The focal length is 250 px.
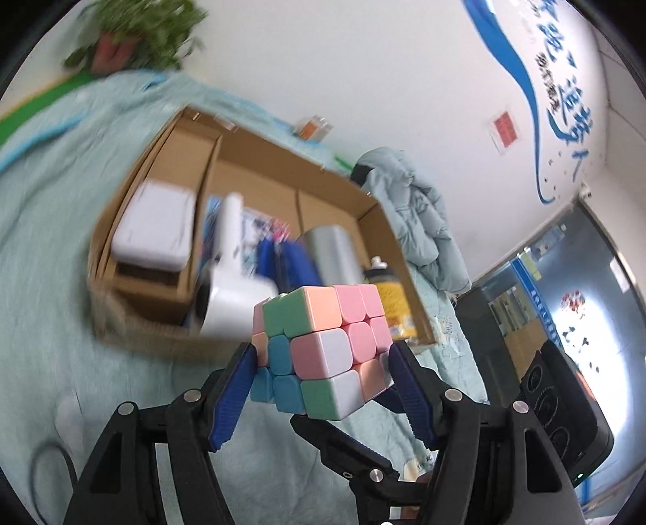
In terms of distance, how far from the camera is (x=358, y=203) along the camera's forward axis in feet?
1.710

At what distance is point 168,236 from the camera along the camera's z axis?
16.0 centimetres

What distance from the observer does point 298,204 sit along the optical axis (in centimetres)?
44.1

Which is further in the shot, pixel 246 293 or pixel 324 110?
pixel 324 110

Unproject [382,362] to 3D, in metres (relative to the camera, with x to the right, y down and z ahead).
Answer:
(0.029, 0.039, 0.114)

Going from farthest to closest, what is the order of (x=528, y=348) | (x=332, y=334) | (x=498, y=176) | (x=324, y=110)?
(x=528, y=348)
(x=498, y=176)
(x=324, y=110)
(x=332, y=334)

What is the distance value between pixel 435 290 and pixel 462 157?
79.0cm

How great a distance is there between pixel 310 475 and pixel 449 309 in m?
0.657

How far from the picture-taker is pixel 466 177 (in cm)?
110.1

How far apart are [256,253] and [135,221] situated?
5.42 inches

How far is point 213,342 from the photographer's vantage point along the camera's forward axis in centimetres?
15.9

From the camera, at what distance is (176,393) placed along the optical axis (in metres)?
0.167

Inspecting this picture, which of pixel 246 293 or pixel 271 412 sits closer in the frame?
pixel 246 293

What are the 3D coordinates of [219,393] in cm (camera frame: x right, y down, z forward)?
(-3.7, 4.0, 7.7)

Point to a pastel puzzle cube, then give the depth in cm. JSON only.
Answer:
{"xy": [323, 347], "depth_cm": 9.5}

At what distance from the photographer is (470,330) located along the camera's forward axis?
2184 mm

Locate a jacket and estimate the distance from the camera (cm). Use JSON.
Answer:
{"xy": [420, 226], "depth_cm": 61.3}

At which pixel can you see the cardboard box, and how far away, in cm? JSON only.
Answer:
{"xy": [133, 323], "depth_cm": 12.0}

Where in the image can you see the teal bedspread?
(53, 323)

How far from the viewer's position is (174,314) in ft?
0.555

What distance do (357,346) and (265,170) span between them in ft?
1.314

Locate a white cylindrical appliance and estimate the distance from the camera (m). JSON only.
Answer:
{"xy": [238, 311], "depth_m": 0.163}

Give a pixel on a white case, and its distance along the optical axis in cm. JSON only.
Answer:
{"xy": [154, 230], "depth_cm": 15.7}
